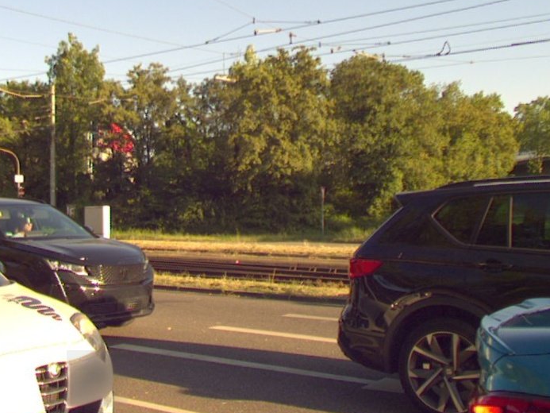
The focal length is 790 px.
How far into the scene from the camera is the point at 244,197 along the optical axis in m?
53.5

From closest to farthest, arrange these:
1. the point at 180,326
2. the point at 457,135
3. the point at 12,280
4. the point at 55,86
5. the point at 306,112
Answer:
the point at 12,280 → the point at 180,326 → the point at 306,112 → the point at 55,86 → the point at 457,135

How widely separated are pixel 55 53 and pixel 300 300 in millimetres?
52644

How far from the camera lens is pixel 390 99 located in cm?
4825

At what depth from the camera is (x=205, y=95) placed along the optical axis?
62137mm

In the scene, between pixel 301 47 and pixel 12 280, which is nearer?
pixel 12 280

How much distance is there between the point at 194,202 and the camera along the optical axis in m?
50.8

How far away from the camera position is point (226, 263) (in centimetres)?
2428

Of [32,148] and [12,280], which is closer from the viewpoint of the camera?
[12,280]

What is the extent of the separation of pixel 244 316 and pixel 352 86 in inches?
1553

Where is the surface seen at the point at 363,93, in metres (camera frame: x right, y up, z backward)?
(5.21, 6.59, -48.94)

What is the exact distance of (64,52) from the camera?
61399mm

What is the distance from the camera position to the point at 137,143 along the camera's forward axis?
184 feet

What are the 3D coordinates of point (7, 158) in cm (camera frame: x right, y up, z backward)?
(-2205, 388, -6310)

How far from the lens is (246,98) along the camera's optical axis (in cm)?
4749

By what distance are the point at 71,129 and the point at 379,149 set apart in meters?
25.1

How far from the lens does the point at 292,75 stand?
48.4m

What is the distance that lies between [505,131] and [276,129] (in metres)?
24.4

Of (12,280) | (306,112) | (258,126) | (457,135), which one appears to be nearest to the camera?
(12,280)

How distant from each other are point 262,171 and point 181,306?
115 ft

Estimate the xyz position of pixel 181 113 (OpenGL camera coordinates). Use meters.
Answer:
(-6.90, 6.66, -57.84)

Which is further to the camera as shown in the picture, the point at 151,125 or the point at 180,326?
the point at 151,125

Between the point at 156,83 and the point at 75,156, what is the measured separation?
32.3 ft
